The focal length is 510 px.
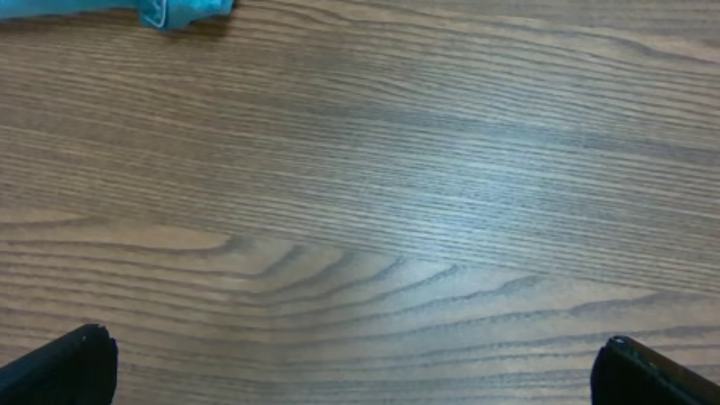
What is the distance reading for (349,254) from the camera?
302 mm

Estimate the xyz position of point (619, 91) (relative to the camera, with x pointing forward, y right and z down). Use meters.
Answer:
(0.315, 0.164, -0.070)

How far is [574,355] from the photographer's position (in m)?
0.292

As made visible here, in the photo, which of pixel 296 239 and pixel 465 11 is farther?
pixel 465 11

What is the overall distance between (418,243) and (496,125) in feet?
0.290

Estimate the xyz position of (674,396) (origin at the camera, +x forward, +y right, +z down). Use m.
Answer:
(0.074, 0.045, 0.028)

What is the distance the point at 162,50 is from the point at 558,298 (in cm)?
29.0

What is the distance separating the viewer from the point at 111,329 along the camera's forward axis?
0.975 ft

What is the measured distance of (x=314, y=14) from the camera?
32.5cm

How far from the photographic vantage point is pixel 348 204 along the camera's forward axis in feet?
1.005

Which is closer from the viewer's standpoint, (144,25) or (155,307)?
(155,307)

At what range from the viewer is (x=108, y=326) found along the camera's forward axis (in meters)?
0.298

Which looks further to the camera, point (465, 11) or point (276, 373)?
point (465, 11)

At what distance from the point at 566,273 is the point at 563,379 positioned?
0.059 m

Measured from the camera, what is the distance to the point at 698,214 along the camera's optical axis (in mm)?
303

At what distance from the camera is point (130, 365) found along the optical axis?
294 mm

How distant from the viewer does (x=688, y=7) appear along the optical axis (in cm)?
32.3

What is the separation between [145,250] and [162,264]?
14 millimetres

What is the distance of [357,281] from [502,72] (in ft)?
0.522

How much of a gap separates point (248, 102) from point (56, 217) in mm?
136

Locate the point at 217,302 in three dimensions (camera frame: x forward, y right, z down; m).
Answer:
(0.299, -0.083, 0.058)
